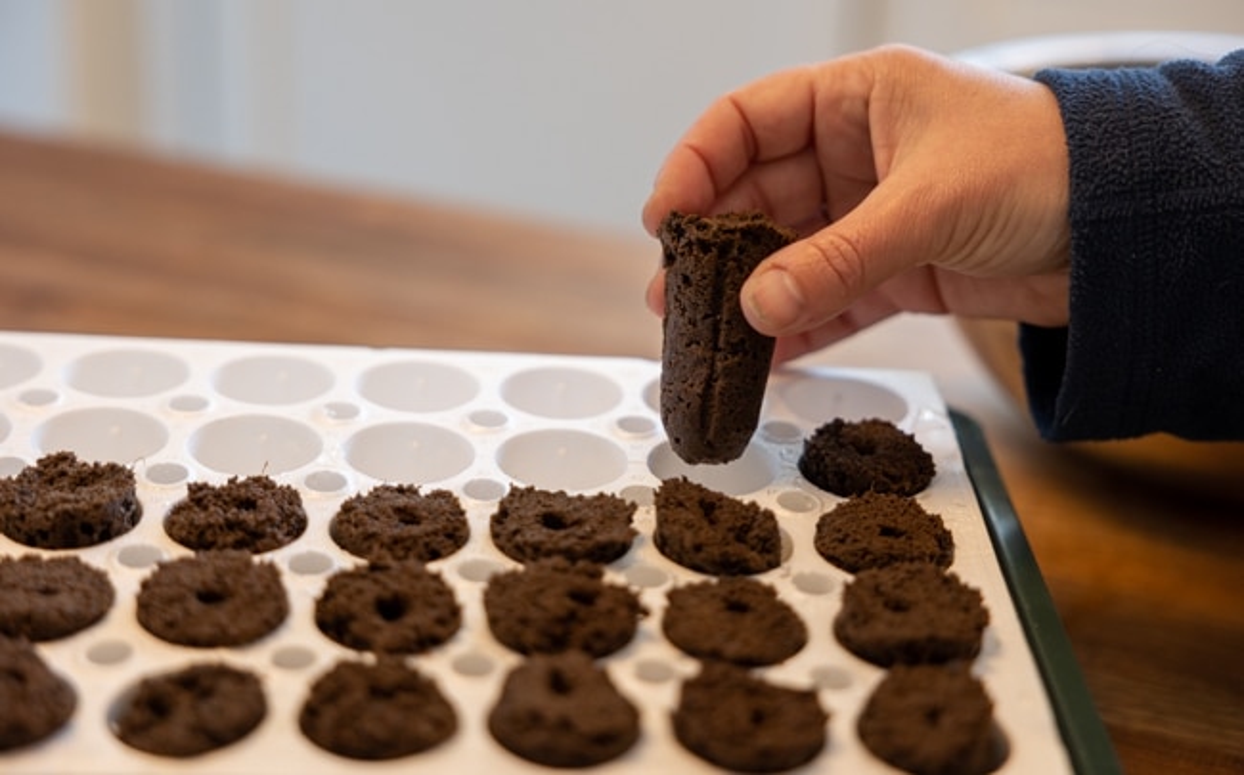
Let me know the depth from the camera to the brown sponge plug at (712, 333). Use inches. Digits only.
20.3
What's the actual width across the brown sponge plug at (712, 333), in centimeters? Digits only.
2.6
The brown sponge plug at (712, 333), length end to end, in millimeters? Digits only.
58
